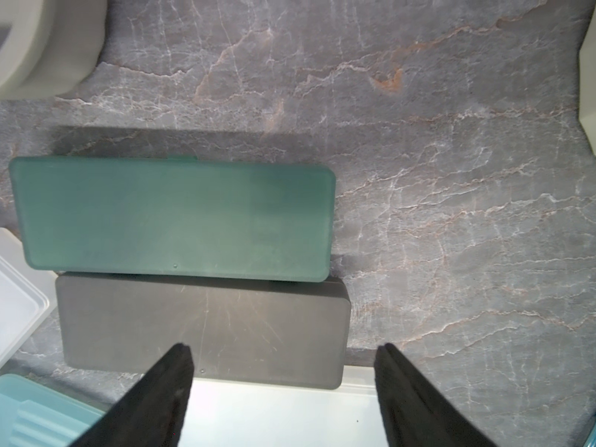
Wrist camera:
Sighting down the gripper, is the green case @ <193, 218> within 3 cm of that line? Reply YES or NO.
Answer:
NO.
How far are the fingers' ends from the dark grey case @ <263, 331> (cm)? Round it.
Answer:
Roughly 7 cm.
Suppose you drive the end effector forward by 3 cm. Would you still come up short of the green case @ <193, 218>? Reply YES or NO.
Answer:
YES.
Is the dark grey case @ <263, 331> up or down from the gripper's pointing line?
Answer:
Down.
